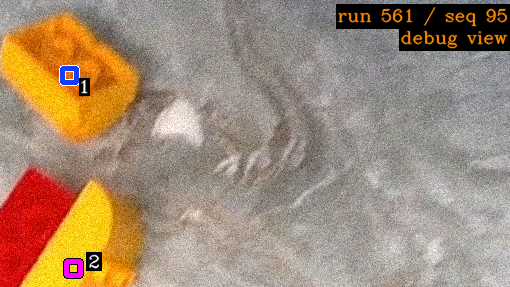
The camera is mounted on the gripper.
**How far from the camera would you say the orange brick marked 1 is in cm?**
32.0

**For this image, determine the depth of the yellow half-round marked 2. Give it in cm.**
28.6

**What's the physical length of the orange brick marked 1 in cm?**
5.4

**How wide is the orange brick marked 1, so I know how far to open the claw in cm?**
3.8

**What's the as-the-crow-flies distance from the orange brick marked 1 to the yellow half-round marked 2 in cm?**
7.4

